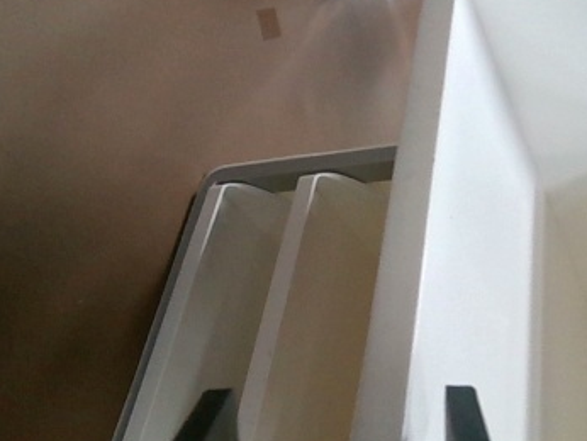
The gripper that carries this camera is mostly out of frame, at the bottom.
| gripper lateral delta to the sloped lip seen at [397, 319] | 14mm to the right |
